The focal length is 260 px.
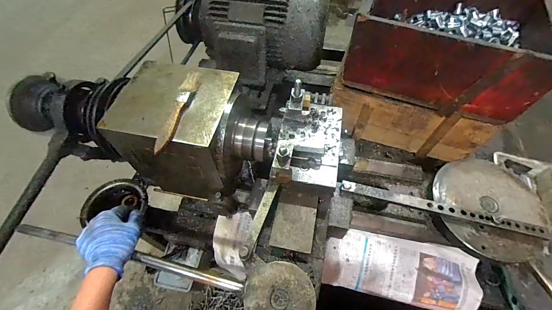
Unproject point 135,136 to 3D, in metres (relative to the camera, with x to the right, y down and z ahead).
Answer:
(-0.203, -0.027, 0.378)

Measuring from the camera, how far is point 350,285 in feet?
1.748

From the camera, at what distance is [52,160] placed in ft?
1.532

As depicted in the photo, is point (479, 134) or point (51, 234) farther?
point (479, 134)

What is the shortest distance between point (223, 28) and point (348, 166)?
40.4cm

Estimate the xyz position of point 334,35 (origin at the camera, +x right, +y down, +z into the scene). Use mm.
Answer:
(230, -466, 1022)

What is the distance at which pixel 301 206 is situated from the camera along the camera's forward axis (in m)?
0.454

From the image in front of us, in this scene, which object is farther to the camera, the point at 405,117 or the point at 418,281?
the point at 405,117

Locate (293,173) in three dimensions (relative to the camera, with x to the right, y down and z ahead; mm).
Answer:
(30, 32, 441)

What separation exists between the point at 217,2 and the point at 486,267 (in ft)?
2.672

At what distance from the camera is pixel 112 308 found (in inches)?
45.51

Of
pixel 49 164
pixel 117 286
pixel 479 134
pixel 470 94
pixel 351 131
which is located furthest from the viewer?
pixel 117 286

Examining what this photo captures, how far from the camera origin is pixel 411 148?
2.225ft

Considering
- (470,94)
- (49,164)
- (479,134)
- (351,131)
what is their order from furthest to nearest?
1. (351,131)
2. (479,134)
3. (470,94)
4. (49,164)

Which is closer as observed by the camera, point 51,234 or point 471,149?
point 51,234

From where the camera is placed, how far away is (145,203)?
0.594 meters

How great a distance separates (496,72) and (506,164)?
0.315 m

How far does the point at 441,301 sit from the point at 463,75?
1.428ft

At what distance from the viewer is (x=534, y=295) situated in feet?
1.702

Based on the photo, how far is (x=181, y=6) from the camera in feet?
2.195

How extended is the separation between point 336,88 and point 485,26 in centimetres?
31.6

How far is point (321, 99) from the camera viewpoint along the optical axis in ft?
1.852

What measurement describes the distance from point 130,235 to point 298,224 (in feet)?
0.893
